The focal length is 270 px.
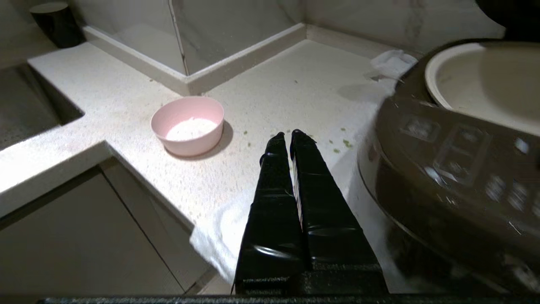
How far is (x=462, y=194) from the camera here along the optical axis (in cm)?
14.9

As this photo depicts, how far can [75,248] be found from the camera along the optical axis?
0.55m

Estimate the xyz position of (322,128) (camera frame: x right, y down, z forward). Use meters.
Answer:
(0.091, -0.049, 0.487)

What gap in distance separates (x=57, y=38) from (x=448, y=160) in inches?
37.35

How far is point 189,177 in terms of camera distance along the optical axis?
1.362 ft

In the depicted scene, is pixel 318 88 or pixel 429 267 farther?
pixel 318 88

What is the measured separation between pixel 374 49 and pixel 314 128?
0.34m

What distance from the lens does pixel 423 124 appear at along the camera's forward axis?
0.19 metres

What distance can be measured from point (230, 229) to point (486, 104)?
390 mm

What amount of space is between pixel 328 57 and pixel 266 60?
0.16 m

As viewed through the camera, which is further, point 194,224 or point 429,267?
point 194,224

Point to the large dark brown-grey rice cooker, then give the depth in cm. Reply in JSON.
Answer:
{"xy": [442, 168], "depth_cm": 16.1}

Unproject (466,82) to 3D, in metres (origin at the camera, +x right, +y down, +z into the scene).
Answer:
(0.258, -0.098, 0.356)

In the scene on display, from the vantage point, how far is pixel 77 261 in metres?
0.57

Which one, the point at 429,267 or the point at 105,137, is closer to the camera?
the point at 429,267

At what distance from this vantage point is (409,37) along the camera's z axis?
0.62 meters

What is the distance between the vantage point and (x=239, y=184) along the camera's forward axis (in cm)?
40.4

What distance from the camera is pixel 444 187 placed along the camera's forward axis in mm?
154
